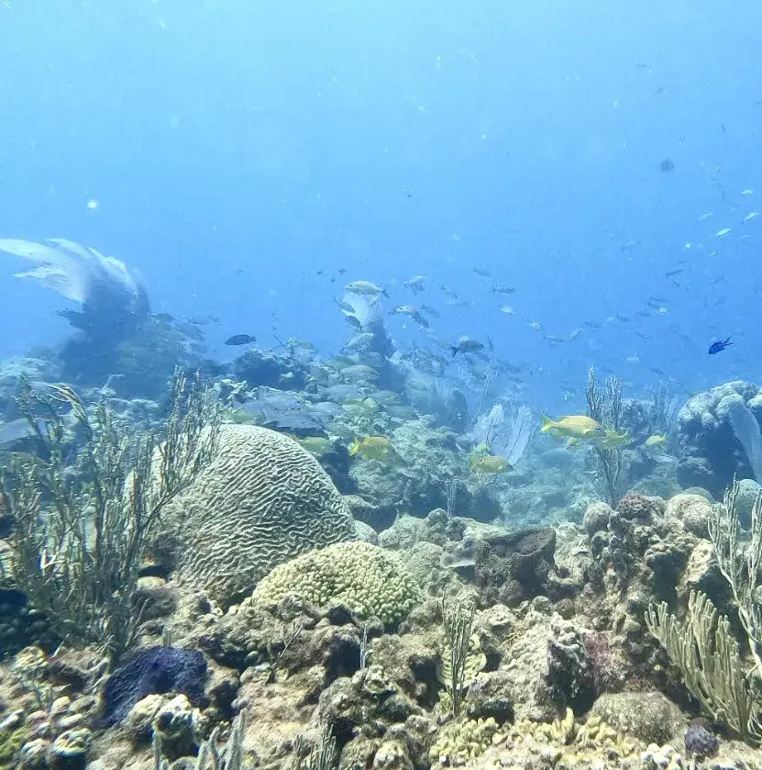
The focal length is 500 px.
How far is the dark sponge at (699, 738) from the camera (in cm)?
253.9
